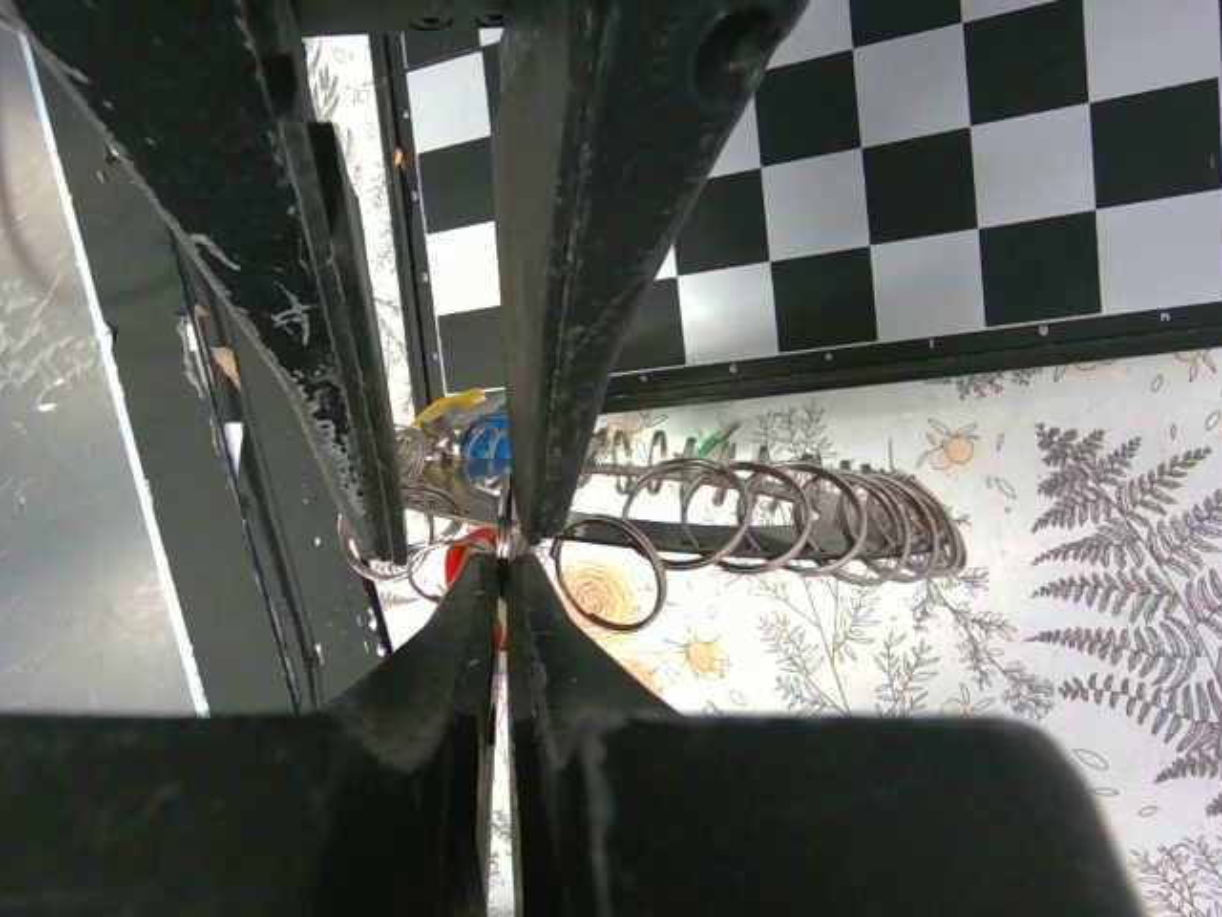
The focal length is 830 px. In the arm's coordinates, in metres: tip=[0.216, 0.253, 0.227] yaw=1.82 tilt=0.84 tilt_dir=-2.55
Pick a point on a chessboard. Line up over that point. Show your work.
Chessboard: at (991, 180)
Where the gripper would land: (687, 464)
Error right in the image ≈ 0.107 m
Error up in the image ≈ 0.105 m
Image right, in the arm's axes = (cos(yaw), sin(yaw)) = (cos(1.82), sin(1.82)) = (-0.247, 0.969)
Image up, in the arm's axes = (-sin(yaw), cos(yaw)) = (-0.969, -0.247)
Move = error right × image right + error up × image up = 0.107 × (-0.247, 0.969) + 0.105 × (-0.969, -0.247) = (-0.128, 0.078) m
New position = tip + move = (0.216, 0.253) + (-0.128, 0.078) = (0.088, 0.331) m
Length of the move = √((-0.128)² + 0.078²) = 0.150 m
Lined up already (within 0.02 m)? 0.150 ≥ 0.02, so no
